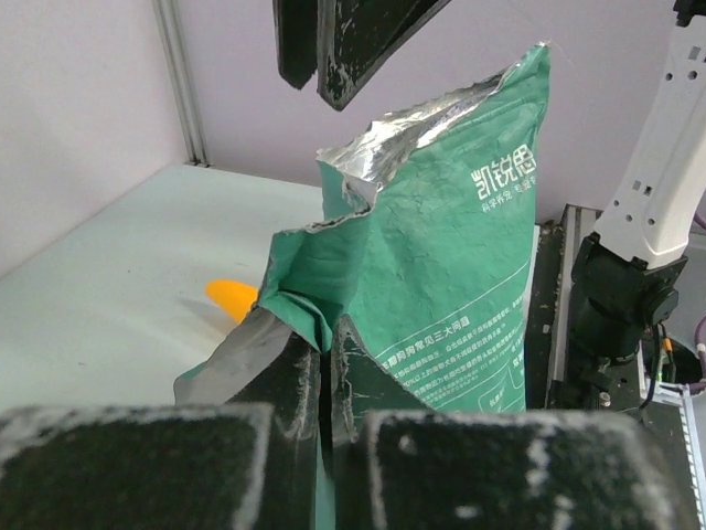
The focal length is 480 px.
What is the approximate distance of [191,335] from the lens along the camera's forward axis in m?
0.570

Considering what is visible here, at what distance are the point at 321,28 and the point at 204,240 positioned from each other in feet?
1.973

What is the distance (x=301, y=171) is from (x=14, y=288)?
525 millimetres

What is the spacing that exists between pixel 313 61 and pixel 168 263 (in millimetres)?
543

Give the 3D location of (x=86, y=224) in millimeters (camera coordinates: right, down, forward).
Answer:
(-445, -67, 771)

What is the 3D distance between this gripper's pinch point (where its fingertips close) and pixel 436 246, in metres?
0.064

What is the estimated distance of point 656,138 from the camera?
384mm

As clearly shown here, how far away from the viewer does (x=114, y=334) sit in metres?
0.572

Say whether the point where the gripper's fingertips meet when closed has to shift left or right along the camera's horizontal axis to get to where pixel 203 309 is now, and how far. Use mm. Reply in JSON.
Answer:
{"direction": "left", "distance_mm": 186}

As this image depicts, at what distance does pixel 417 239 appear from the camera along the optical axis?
0.613 ft

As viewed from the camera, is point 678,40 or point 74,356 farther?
point 74,356

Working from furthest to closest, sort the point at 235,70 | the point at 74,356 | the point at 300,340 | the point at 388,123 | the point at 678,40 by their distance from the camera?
the point at 235,70, the point at 74,356, the point at 678,40, the point at 388,123, the point at 300,340

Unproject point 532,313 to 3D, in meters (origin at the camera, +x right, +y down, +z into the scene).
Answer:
(0.226, 0.061, 0.609)

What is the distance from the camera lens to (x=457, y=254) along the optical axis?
0.642ft

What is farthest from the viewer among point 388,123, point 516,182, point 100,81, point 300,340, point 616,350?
point 100,81

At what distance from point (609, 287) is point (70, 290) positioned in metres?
0.658

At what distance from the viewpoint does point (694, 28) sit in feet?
1.110

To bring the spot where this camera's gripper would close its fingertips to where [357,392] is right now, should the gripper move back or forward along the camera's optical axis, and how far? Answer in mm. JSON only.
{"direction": "back", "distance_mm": 63}

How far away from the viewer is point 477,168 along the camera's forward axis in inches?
7.80

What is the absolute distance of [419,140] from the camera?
183mm

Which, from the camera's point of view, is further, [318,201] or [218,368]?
[318,201]

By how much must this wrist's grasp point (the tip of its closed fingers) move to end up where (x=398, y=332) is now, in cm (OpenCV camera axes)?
(2.5, 0.7, 3.9)

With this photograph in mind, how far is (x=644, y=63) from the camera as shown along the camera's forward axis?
0.637 meters

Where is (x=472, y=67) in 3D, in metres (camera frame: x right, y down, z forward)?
(0.180, -0.297, 0.720)

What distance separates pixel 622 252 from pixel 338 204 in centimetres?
38.0

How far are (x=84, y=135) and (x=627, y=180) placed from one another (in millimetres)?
761

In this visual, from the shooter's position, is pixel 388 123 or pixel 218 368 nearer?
pixel 218 368
